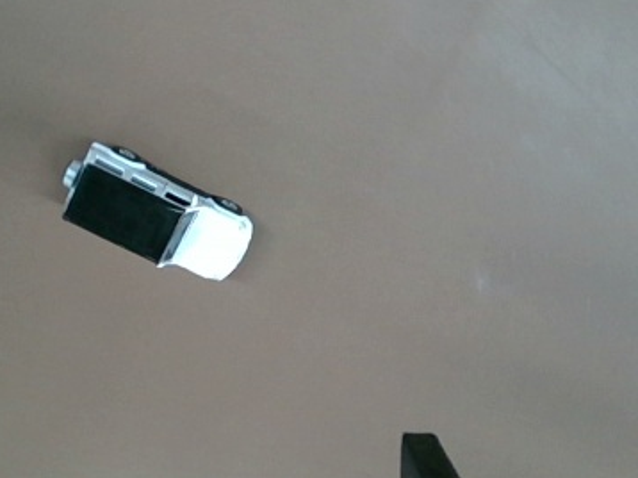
<question>For this photo, is the spot at pixel (287, 461) or the spot at pixel (548, 77) closer to the camera?</question>
<answer>the spot at pixel (548, 77)</answer>
<question>Quick one: depth of the spot at pixel (597, 411)? Answer in inches.</question>
<answer>22.4 in</answer>
<question>Find the distance between the spot at pixel (302, 206) and the camera. Answer in inches.</question>
<answer>19.5 in</answer>
<question>In three-dimensional space, how far apart are the spot at pixel (548, 77) and the spot at pixel (287, 461)? Answer in inches.</question>
<answer>13.7 in</answer>
<question>please estimate depth for the spot at pixel (437, 229)
Answer in inches.</question>
<answer>20.0 in</answer>
<question>Depth to the spot at pixel (366, 184), please. Answer in inches.</question>
<answer>19.4 in</answer>
